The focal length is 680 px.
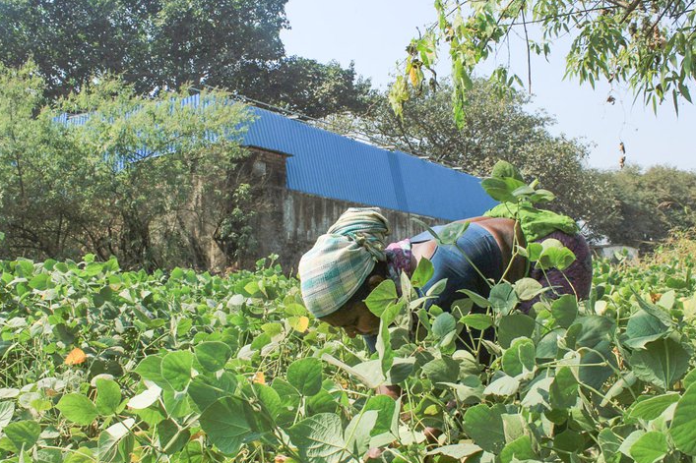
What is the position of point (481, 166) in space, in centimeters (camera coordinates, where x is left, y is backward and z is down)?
(-579, -2952, -281)

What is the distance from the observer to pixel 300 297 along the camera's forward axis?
2210mm

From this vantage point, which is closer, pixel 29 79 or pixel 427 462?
pixel 427 462

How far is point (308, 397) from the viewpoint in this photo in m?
0.70

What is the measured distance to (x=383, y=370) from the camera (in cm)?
74

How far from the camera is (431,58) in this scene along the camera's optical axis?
383 centimetres

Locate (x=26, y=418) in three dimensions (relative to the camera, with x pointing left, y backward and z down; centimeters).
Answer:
(59, -125, 34)

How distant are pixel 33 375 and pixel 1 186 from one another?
11.3 m

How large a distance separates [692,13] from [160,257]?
36.9ft

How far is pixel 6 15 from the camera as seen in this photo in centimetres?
2772

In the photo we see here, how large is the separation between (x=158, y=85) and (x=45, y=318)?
2973 cm

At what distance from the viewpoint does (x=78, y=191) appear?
1242 centimetres

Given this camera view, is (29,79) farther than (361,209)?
Yes

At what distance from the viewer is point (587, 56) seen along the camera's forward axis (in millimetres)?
4643

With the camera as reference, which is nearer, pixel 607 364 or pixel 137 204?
pixel 607 364

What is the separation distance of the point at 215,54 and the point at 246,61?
57.2 inches

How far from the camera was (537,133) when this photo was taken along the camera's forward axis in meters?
30.6

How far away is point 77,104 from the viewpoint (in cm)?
1369

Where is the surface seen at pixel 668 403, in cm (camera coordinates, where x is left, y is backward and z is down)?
(-26, -54, 14)

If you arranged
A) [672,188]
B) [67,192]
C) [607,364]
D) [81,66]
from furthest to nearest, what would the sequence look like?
[672,188]
[81,66]
[67,192]
[607,364]

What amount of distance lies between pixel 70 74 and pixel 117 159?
18416 mm

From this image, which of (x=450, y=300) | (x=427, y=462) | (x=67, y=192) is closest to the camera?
(x=427, y=462)

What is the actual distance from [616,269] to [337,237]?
4220 millimetres
